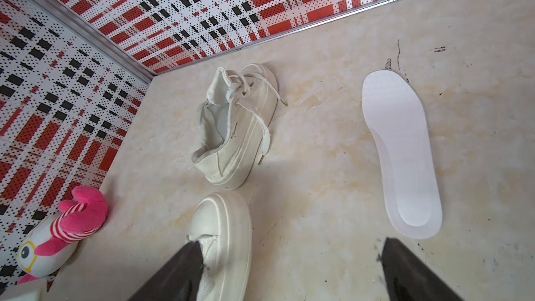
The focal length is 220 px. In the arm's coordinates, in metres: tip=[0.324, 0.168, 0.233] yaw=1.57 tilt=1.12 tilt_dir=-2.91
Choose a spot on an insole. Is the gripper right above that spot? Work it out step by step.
Insole: pixel (391, 104)
Spot straight below the gripper: (369, 284)
Offset right in the image ~ 0.076 m
Offset up in the image ~ 0.218 m
Image right, in the arm's axes = (cos(yaw), sin(yaw)) = (cos(1.57), sin(1.57)) = (0.001, 1.000)
Image up, in the arm's axes = (-sin(yaw), cos(yaw)) = (-1.000, 0.001)
Move = offset right * image right + offset up * image up = 0.076 * (0.001, 1.000) + 0.218 * (-1.000, 0.001) = (-0.218, 0.076) m
Target = tip + move = (0.324, 0.168) + (-0.218, 0.076) = (0.106, 0.244) m
Distance to move = sqrt((-0.218)**2 + 0.076**2) = 0.231 m
Lined up (within 0.02 m)? 0.231 >= 0.02, so no
